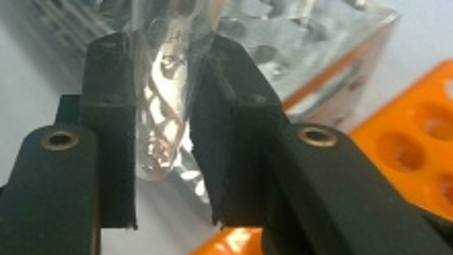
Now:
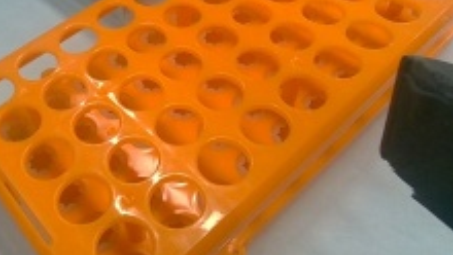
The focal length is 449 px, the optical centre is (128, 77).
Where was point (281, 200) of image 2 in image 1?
out of view
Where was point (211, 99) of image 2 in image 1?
out of view
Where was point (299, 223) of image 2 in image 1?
out of view
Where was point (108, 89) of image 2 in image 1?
out of view
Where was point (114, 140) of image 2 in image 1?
out of view
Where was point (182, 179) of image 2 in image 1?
out of view
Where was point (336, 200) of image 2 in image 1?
out of view
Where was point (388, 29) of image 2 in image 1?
out of view
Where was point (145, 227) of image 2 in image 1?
out of view
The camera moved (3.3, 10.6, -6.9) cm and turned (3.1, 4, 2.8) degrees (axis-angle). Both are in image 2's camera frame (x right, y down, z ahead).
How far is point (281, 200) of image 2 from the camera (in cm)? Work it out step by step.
Same point in image 1: out of view, so can't triangulate
Estimated depth ≈ 17.5 cm
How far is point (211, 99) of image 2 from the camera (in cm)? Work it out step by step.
Same point in image 1: out of view, so can't triangulate
Estimated depth ≈ 18.3 cm
